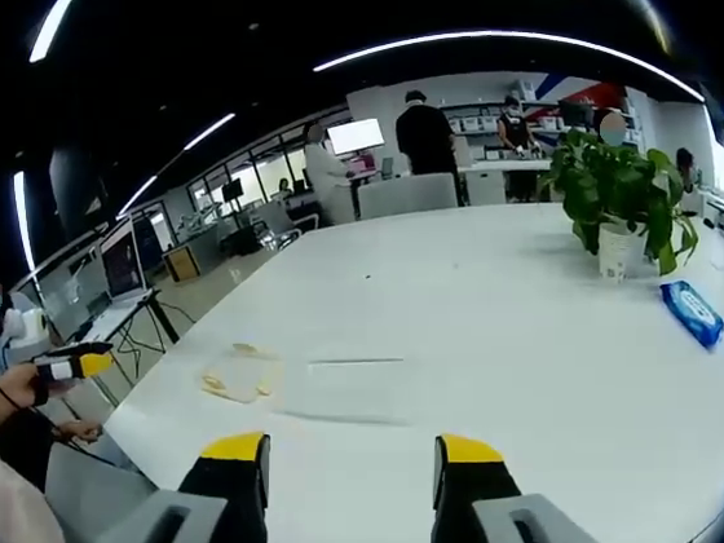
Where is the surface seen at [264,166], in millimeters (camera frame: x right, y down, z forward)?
(-2084, -2367, 5406)

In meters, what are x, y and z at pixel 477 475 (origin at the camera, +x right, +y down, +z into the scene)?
(0.039, 0.064, 0.064)

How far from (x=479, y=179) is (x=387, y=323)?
8.580 feet

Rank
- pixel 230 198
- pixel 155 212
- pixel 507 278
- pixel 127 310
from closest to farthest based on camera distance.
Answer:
pixel 507 278, pixel 127 310, pixel 230 198, pixel 155 212

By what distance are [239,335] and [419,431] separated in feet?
1.524

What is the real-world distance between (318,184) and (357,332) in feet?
6.269

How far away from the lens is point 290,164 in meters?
5.403

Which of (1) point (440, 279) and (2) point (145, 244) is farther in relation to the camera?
(2) point (145, 244)

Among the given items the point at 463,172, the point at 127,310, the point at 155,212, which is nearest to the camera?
the point at 127,310

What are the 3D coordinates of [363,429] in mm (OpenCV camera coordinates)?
(4, 184, 281)

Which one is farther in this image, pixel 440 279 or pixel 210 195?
pixel 210 195

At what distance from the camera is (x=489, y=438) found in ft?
0.737

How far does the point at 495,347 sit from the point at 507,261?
0.967ft

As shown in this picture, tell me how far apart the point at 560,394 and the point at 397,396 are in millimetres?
211

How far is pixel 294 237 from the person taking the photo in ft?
8.894

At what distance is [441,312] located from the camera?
1.508 feet

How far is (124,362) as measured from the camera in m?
2.012

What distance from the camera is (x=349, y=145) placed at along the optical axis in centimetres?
286.9

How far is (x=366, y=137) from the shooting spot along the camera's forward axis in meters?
2.892

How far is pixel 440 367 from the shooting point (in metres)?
0.343

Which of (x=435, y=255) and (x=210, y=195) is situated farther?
(x=210, y=195)

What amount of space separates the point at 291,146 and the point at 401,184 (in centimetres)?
498.2

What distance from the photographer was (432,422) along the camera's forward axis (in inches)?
10.52
